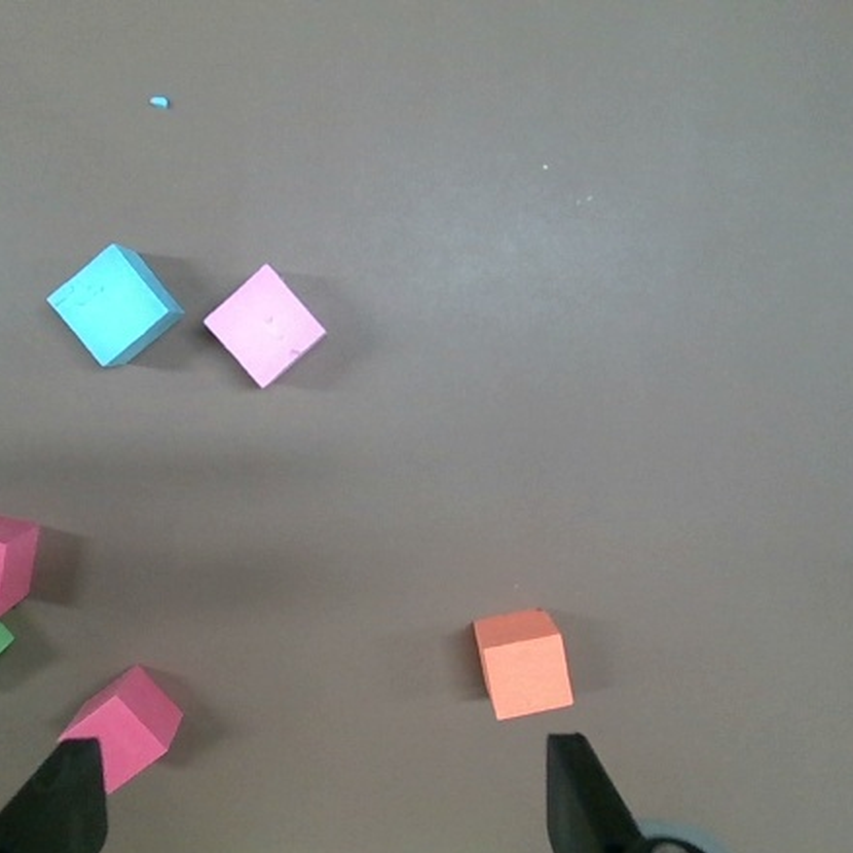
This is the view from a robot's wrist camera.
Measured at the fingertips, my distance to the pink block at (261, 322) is 39.7cm.
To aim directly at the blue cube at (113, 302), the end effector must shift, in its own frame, up.
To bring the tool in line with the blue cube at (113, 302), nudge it left.
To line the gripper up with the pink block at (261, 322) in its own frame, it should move 6.5cm left and 12.0cm up.
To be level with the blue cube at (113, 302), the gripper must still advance 36.8cm.
